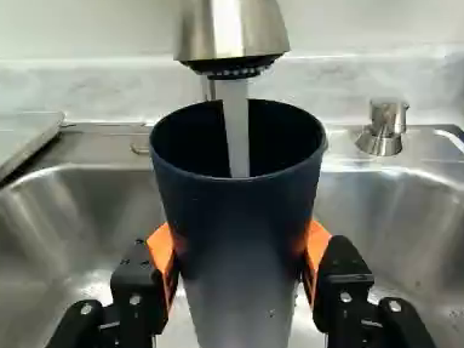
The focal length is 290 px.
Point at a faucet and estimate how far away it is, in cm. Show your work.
Location: (378, 138)
Edges: (376, 155), (388, 98)
Size in pixels = sqrt((388 - 376)^2 + (155 - 98)^2) = 58 px
Actual size: about 6.7 cm
Distance = focal length * actual size / size in pixels = 290 * 6.7 / 58 = 33.5 cm
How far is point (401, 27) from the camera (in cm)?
38.6
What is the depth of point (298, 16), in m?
0.389
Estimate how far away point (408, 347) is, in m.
0.102
